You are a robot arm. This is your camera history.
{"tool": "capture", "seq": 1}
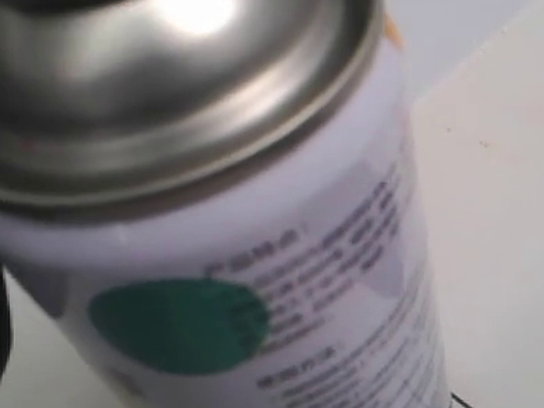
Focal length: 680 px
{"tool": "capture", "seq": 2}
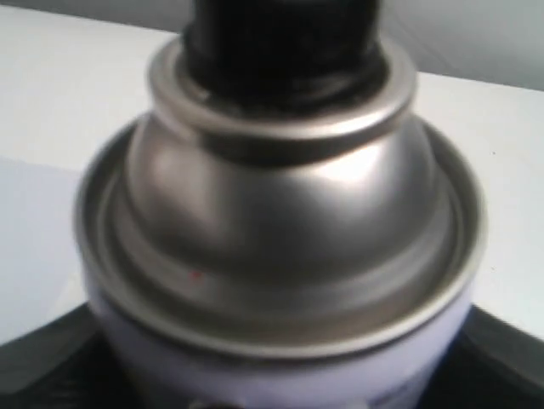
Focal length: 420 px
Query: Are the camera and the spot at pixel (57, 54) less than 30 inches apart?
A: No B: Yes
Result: B: Yes
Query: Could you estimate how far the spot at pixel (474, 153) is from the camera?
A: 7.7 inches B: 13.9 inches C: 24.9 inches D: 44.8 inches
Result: B: 13.9 inches
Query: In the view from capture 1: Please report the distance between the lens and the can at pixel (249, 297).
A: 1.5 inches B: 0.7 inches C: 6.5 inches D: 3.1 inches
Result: D: 3.1 inches
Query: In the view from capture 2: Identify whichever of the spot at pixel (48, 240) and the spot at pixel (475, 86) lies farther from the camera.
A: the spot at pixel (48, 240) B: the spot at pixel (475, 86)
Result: B: the spot at pixel (475, 86)
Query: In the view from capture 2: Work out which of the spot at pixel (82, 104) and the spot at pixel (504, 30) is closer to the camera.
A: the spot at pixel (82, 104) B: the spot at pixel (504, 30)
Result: A: the spot at pixel (82, 104)
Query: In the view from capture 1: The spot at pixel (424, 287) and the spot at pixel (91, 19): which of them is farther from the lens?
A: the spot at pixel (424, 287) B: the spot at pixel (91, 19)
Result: A: the spot at pixel (424, 287)
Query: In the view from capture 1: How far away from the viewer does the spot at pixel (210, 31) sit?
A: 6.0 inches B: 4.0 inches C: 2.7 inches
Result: C: 2.7 inches
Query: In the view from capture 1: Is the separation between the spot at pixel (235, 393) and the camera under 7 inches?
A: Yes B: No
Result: A: Yes
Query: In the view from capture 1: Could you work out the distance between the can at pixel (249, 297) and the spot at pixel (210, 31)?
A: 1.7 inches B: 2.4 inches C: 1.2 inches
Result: C: 1.2 inches
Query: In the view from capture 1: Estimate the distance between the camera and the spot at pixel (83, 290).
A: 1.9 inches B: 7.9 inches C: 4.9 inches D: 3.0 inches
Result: D: 3.0 inches
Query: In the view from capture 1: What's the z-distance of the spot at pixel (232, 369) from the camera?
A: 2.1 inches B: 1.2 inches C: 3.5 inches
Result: C: 3.5 inches
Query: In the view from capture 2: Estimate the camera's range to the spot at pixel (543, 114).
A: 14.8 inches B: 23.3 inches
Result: A: 14.8 inches
